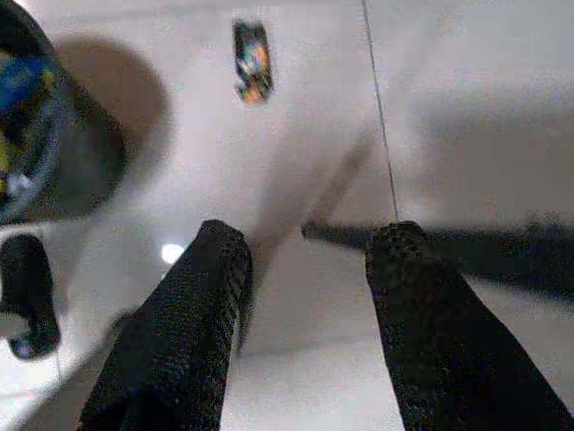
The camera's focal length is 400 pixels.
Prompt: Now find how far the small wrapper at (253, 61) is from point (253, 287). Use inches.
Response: ~13.6 in

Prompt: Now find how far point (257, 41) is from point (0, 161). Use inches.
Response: ~15.0 in

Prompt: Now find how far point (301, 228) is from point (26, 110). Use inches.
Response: ~15.3 in

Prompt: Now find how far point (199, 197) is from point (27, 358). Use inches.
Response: ~13.4 in

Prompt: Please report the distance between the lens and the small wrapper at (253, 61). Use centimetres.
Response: The small wrapper at (253, 61) sits about 60.0 cm away.

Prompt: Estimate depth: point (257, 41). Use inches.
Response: I'd estimate 23.6 in.

